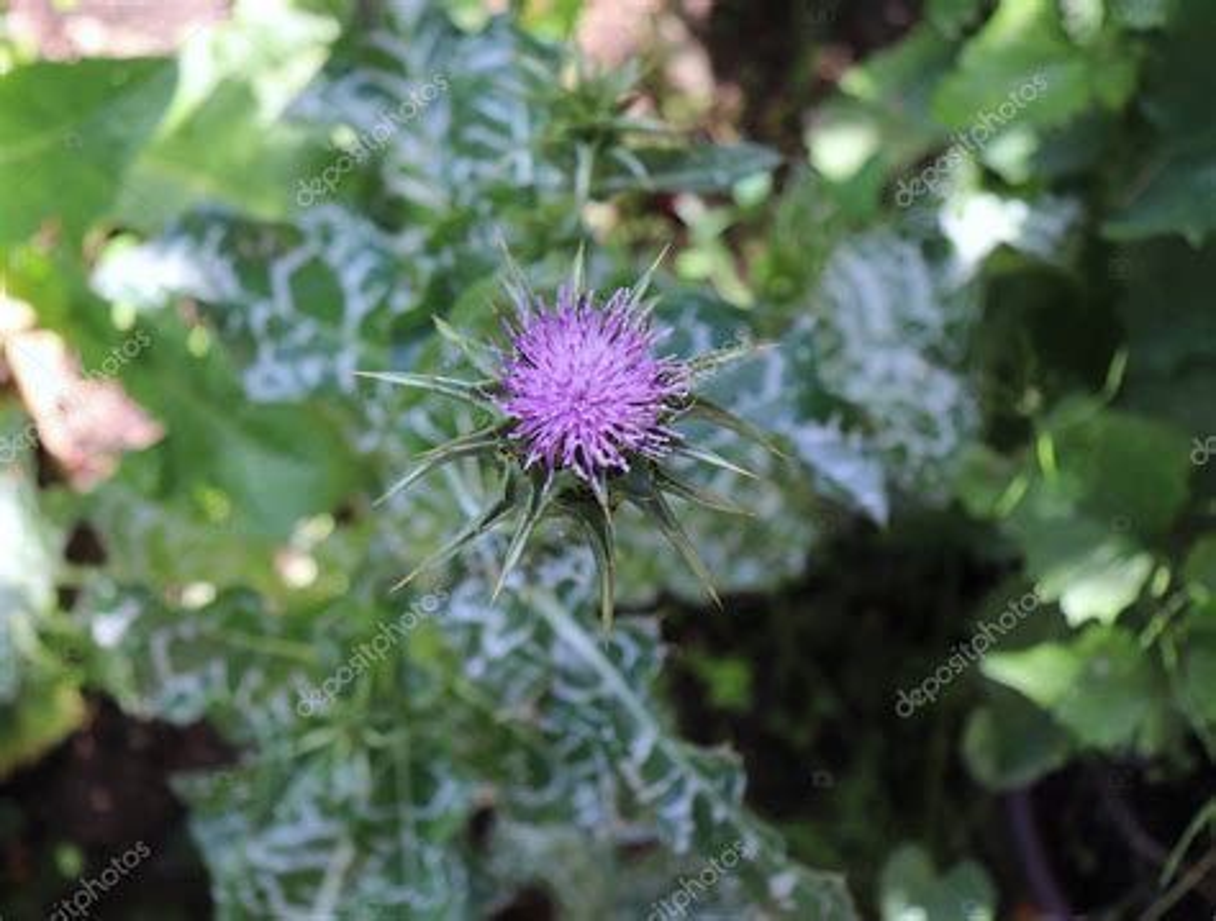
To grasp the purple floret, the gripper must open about 4.2 cm.
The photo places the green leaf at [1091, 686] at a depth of 65.4 cm.
